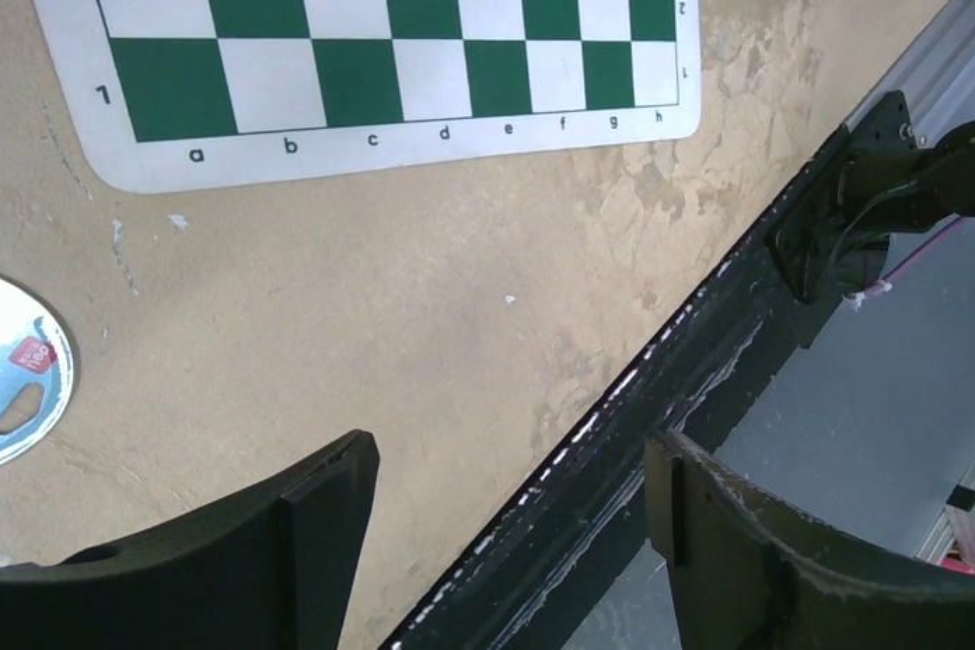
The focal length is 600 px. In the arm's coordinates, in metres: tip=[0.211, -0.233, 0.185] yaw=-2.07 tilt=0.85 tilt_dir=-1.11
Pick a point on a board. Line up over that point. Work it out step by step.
Board: pixel (229, 91)
Spot straight below the gripper: (334, 342)
Error right in the image ≈ -0.038 m
Error up in the image ≈ 0.110 m
Image right, in the arm's axes = (cos(yaw), sin(yaw)) = (cos(-2.07), sin(-2.07)) = (-0.479, -0.878)
Image up, in the arm's axes = (-sin(yaw), cos(yaw)) = (0.878, -0.479)
Move = error right × image right + error up × image up = -0.038 × (-0.479, -0.878) + 0.110 × (0.878, -0.479) = (0.115, -0.019) m
New position = tip + move = (0.211, -0.233) + (0.115, -0.019) = (0.326, -0.252) m
Distance to move = √(0.115² + (-0.019)²) = 0.117 m
Lined up to begin with (within 0.02 m)? 0.117 ≥ 0.02, so no
